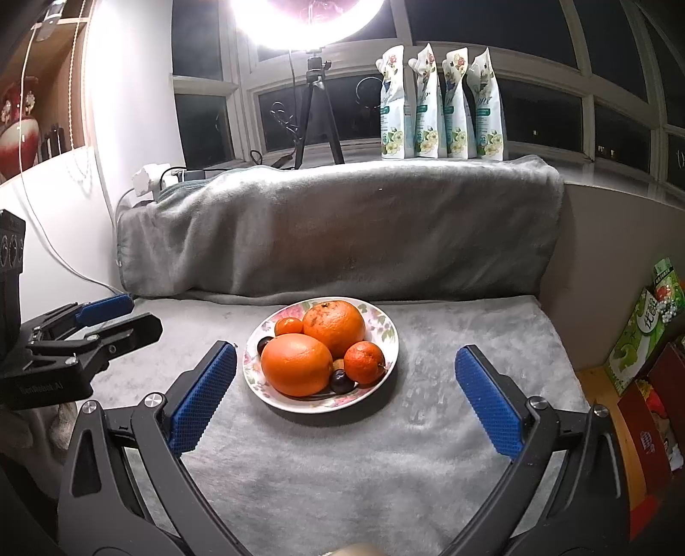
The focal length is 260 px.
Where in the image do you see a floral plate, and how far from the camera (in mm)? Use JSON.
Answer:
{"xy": [385, 324], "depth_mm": 308}

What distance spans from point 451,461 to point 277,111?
50.5 centimetres

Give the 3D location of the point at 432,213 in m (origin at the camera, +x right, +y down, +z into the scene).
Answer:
(0.113, -0.073, 0.322)

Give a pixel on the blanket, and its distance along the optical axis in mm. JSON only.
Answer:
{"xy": [342, 231], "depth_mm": 354}

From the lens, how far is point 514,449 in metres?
0.055

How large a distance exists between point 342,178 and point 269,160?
911 millimetres

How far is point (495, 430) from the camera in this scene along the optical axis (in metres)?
0.069

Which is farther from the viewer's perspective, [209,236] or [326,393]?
[209,236]

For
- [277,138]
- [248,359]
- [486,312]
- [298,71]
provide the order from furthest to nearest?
[277,138], [298,71], [486,312], [248,359]

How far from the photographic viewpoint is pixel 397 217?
1.091 ft

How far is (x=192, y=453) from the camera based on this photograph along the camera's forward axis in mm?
190

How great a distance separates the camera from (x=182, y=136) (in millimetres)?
702

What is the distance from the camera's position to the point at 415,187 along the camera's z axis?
31.0 centimetres

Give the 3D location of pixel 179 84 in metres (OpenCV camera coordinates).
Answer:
(-0.541, -0.611, 0.573)

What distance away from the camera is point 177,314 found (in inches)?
16.55

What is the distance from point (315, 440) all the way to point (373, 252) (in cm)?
25.2

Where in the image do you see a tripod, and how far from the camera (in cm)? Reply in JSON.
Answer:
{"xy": [315, 72], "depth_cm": 35.0}

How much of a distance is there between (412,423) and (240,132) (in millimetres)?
1199

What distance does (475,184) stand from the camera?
0.291 metres
